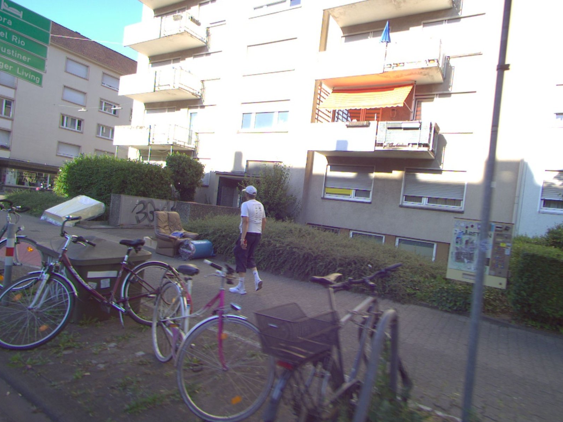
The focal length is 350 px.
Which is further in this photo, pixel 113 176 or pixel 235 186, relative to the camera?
pixel 235 186

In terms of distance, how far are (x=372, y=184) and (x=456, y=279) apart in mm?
8670

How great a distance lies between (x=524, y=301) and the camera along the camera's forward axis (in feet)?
16.4

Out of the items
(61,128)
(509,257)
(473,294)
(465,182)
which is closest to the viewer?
(509,257)

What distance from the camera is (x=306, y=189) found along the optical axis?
51.3ft

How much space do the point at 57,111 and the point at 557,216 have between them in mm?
42093

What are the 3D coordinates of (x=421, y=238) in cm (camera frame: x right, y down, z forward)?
(531, 102, 1289)

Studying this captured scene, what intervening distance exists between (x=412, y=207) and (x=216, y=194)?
8.93 metres

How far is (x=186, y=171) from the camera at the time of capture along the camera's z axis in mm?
16654

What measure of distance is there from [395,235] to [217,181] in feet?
27.9

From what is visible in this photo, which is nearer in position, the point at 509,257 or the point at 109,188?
the point at 509,257

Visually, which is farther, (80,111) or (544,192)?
(80,111)

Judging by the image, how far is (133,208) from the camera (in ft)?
43.7

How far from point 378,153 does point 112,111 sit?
1493 inches

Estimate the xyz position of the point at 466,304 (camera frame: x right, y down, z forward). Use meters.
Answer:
(3.08, 1.49, 5.58)

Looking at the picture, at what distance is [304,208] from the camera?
15606 mm

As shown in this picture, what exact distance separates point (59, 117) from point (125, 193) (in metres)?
28.6

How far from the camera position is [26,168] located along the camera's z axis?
115 feet

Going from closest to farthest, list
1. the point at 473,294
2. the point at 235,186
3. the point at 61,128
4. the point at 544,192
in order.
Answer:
1. the point at 473,294
2. the point at 544,192
3. the point at 235,186
4. the point at 61,128

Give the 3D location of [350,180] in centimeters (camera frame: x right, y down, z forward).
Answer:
(300, -126, 1478)

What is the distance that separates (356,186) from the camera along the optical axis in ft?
48.0

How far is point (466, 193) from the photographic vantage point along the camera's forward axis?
12164 millimetres

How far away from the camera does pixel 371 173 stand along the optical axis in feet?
46.8
